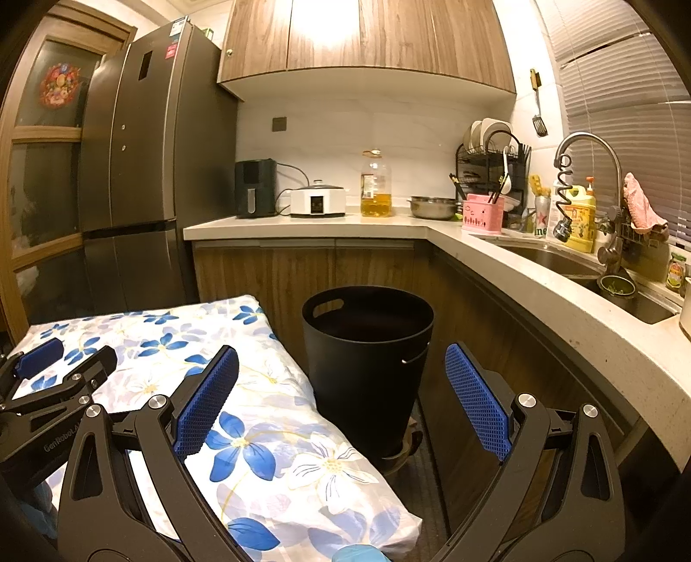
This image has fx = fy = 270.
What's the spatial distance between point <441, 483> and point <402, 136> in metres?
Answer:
1.633
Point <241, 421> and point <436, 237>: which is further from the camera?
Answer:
point <436, 237>
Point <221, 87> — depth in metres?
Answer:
1.030
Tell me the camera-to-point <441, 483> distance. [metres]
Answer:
0.589
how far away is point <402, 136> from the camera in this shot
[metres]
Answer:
1.339
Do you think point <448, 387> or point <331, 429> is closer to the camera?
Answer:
point <331, 429>
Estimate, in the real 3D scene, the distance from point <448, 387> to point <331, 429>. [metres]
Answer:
0.544
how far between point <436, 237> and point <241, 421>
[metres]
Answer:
0.738
